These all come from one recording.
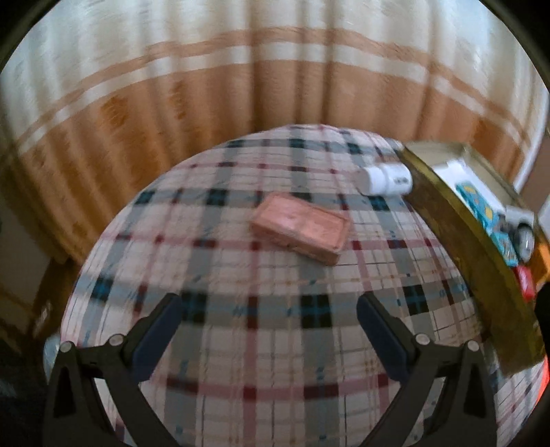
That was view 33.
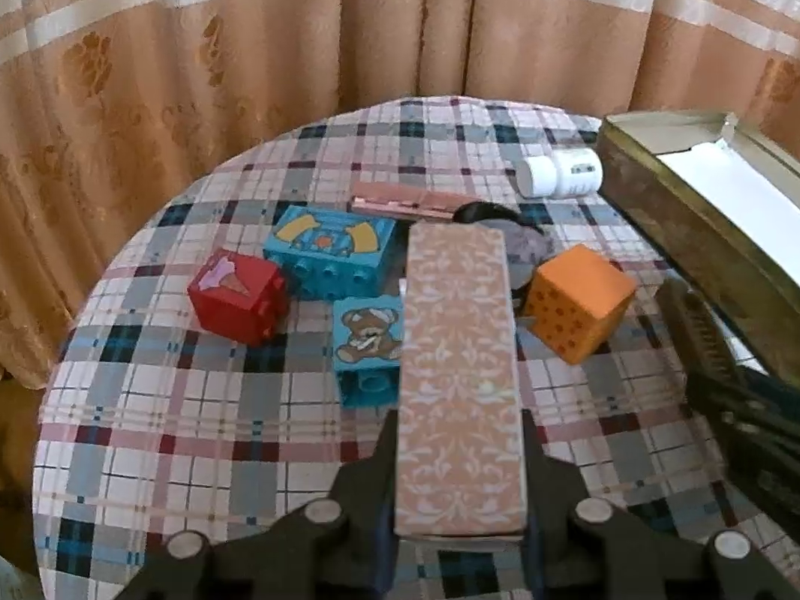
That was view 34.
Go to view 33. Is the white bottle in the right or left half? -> right
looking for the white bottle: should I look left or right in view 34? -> right
